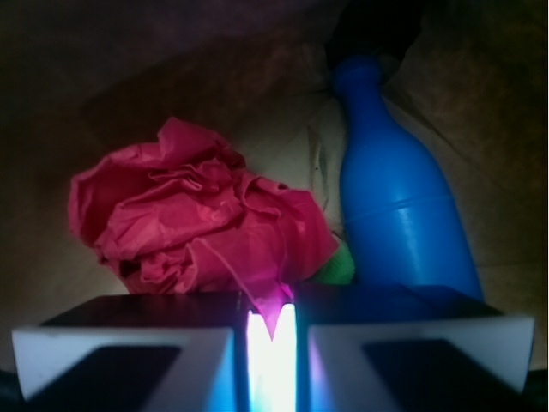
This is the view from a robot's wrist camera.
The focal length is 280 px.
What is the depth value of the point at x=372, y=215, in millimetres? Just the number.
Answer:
81
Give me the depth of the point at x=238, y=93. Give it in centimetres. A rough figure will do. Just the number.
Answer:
10
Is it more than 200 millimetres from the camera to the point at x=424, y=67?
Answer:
No
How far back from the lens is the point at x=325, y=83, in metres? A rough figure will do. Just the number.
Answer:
0.11
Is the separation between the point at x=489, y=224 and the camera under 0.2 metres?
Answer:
Yes
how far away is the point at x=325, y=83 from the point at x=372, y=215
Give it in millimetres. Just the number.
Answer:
58
